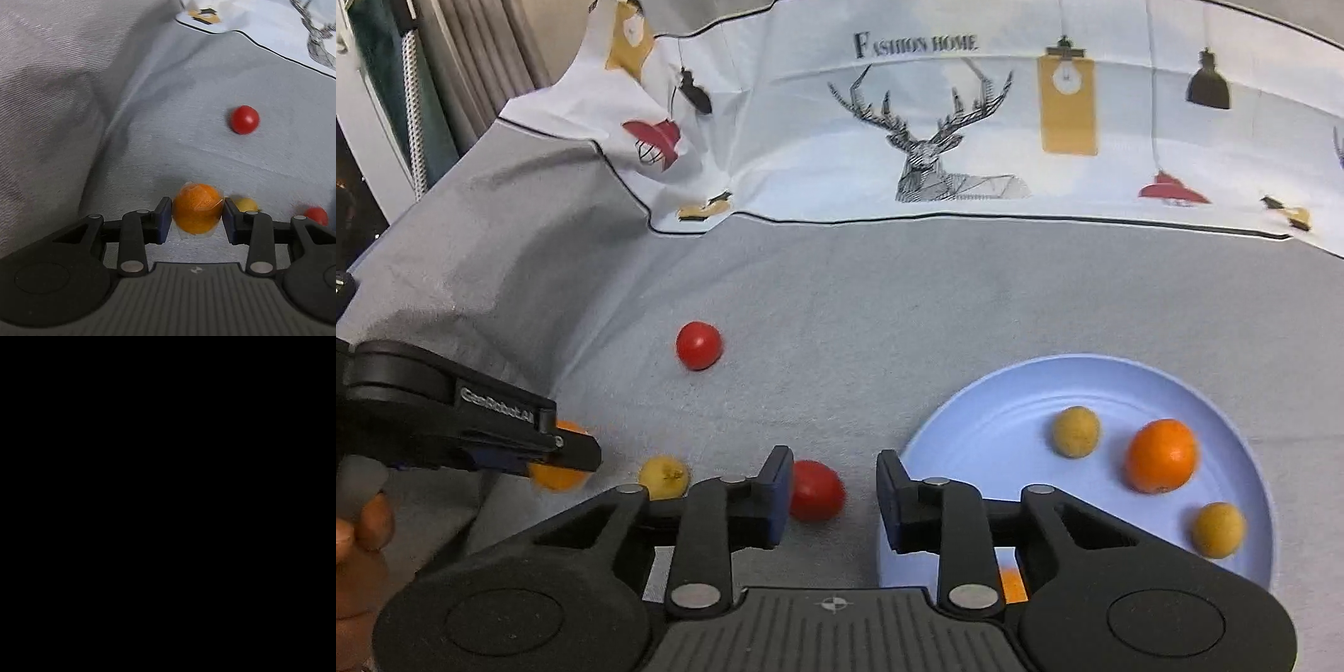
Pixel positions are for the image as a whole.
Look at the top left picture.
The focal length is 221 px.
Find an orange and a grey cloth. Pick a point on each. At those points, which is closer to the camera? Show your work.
Orange: pixel (197, 208), depth ≈ 13.9 cm
Grey cloth: pixel (278, 141), depth ≈ 25.8 cm
Compare the depths: 13.9 < 25.8
Answer: orange
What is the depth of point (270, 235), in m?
0.080
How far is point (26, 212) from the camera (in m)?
0.095
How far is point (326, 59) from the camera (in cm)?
35.3
